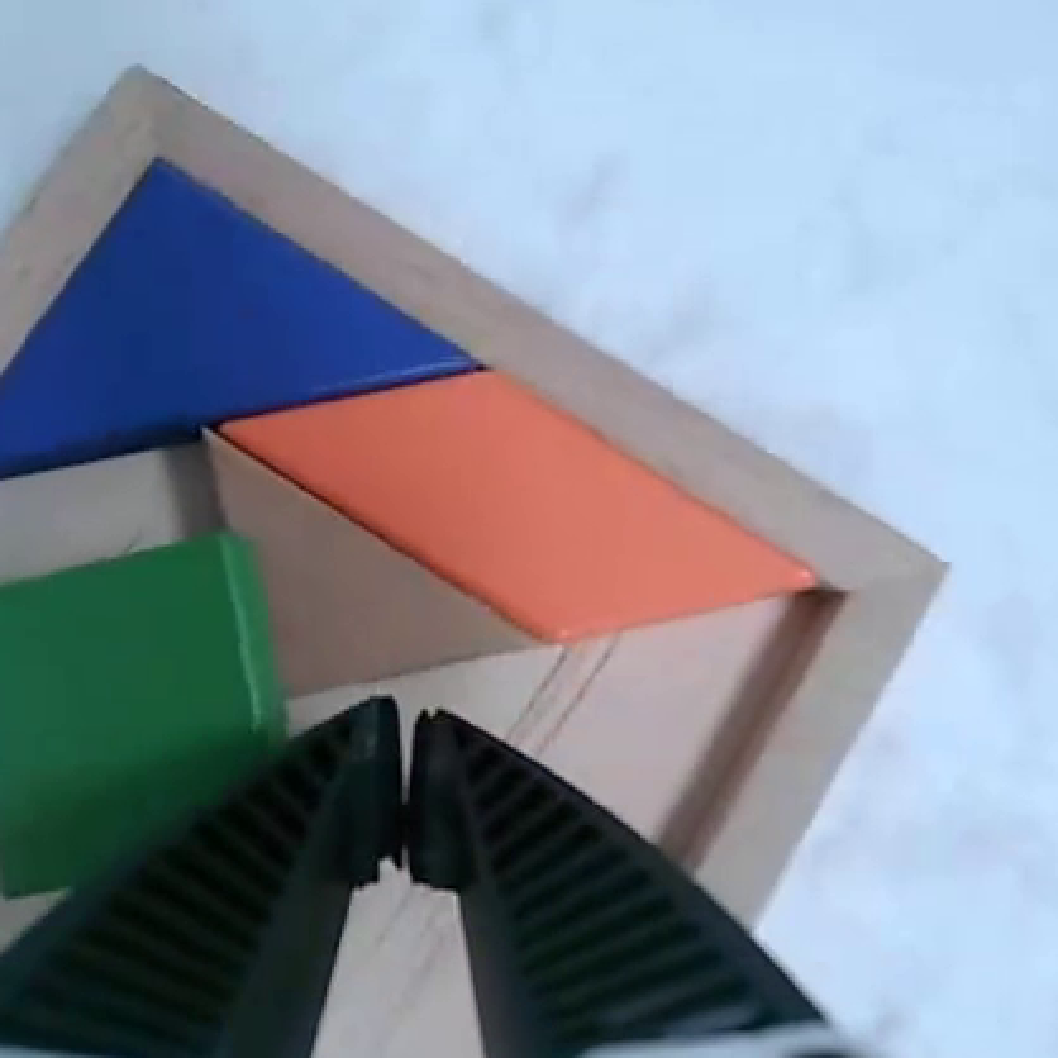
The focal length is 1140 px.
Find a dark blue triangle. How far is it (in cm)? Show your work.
Location: (196, 320)
Edge pixels: (145, 176), (207, 424)
Apparent span = √((207 − 145)² + (424 − 176)²) = 256 px
Actual span ≈ 3.2 cm
Distance = focal length × actual span ÷ apparent span = 1140 × 3.2 ÷ 256 = 14.2 cm
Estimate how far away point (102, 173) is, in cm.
14.0
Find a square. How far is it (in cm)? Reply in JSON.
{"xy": [122, 677], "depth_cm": 12.8}
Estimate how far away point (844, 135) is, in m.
0.153
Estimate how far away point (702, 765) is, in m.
0.140
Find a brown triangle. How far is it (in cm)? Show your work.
Location: (360, 613)
Edge pixels: (283, 679), (373, 538)
Apparent span = √((373 − 283)² + (679 − 538)²) = 167 px
Actual span ≈ 2.0 cm
Distance = focal length × actual span ÷ apparent span = 1140 × 2.0 ÷ 167 = 13.7 cm
